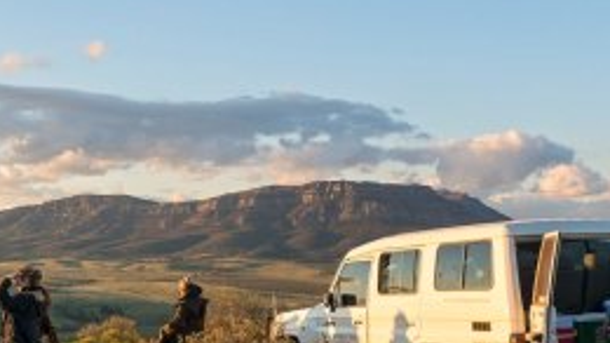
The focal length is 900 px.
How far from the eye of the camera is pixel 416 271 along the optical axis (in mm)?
11478

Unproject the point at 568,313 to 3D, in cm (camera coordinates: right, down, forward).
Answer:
(281, 157, 1037)

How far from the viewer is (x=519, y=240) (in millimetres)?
10268

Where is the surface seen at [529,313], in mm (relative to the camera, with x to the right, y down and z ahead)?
(2285, 1498, 9860)

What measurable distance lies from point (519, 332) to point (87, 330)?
23.2 metres

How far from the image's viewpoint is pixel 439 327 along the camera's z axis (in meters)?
10.9

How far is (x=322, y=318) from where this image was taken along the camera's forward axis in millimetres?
13078

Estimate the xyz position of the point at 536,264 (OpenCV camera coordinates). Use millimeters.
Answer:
(2443, 1028, 10306)

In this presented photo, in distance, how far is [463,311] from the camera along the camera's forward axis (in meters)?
10.6

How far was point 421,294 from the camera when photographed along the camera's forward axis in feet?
37.1

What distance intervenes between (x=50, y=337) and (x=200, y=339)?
6.43 ft

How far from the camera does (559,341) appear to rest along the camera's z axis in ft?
32.6

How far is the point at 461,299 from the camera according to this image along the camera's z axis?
35.0ft

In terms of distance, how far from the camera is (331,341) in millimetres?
12839
